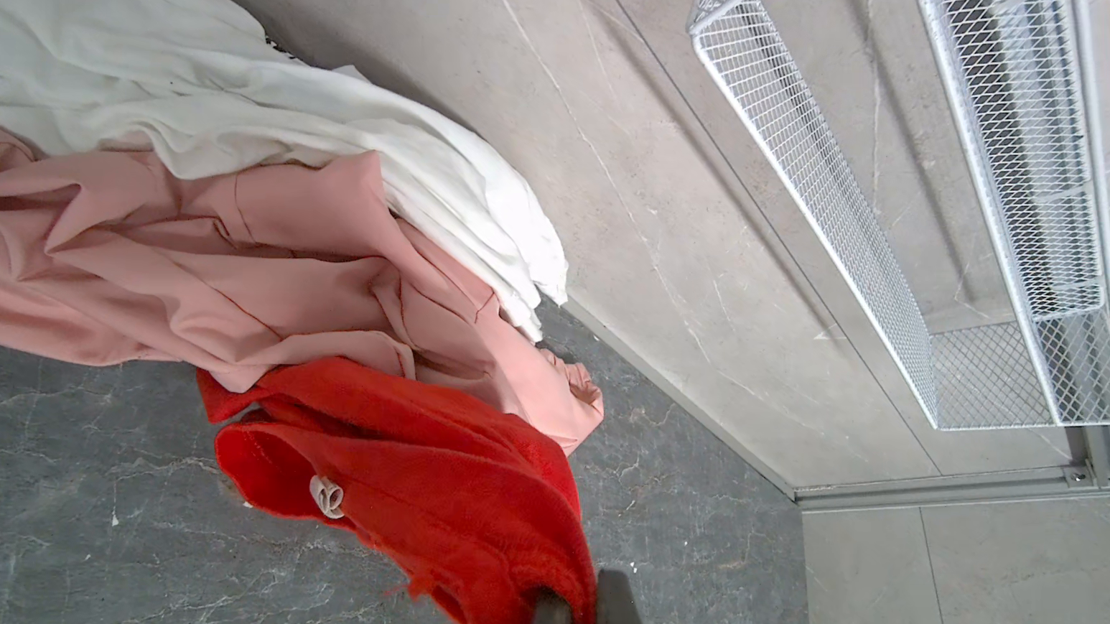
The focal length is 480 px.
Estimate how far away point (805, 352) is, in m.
0.594
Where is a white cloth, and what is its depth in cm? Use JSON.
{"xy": [53, 23], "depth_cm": 21.7}
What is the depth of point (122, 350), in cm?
22.6
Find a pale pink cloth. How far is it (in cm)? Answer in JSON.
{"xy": [82, 259], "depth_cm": 20.4}
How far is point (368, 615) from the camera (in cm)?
32.0
